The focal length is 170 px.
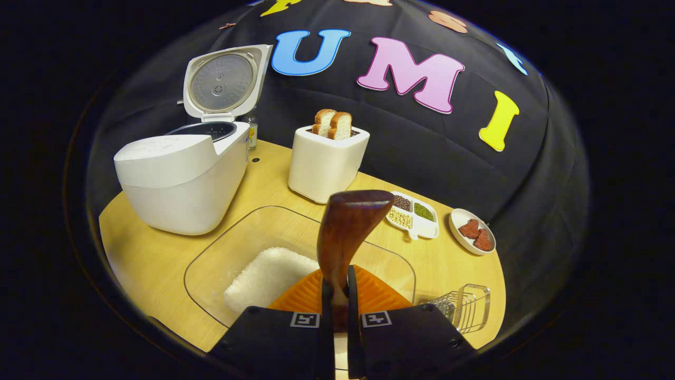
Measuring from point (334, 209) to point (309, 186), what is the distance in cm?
28.5

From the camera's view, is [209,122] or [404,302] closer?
[404,302]

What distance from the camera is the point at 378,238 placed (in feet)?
1.07

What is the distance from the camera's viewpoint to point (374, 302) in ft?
0.26

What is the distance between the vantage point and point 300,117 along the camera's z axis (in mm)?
588

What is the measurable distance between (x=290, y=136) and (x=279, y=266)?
23.13 inches

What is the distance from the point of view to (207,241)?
0.22 m

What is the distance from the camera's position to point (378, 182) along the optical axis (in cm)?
52.3

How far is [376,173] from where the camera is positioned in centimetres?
64.3

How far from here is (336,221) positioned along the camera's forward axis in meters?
0.08

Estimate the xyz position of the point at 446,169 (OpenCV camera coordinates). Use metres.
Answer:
(0.420, -0.111, 0.554)

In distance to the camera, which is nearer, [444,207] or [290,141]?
[444,207]

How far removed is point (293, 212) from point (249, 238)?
113mm

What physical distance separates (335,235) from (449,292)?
319mm

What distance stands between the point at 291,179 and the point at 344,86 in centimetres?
43.1

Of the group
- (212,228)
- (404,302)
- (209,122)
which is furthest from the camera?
(209,122)

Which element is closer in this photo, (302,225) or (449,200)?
(302,225)

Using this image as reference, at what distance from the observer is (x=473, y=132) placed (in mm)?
440

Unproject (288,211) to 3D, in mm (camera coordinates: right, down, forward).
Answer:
(-101, 41, 336)

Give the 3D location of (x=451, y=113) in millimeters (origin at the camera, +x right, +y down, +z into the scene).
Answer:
(403, -328, 435)

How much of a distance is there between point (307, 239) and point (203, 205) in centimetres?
18.7

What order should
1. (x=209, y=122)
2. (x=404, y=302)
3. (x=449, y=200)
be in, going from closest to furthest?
(x=404, y=302) → (x=209, y=122) → (x=449, y=200)

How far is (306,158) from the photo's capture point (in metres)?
0.32
